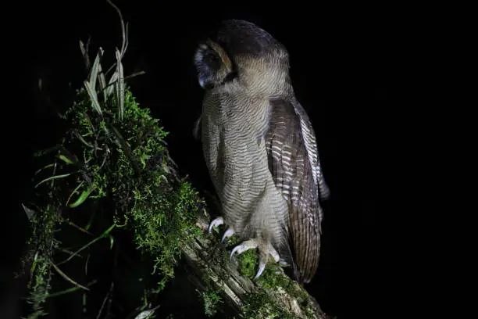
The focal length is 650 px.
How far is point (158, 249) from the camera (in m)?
1.124
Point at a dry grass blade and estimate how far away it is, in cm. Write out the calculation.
Position in the image: (119, 86)
Endpoints: (117, 48), (121, 120)
Apparent span = √((121 − 117)² + (120 − 48)²) = 72 px
Actual span ≈ 12.0 cm
Depth = focal length × actual span / apparent span = 650 × 12.0 / 72 = 108.3 cm
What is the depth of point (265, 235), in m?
1.227
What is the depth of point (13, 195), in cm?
138.5
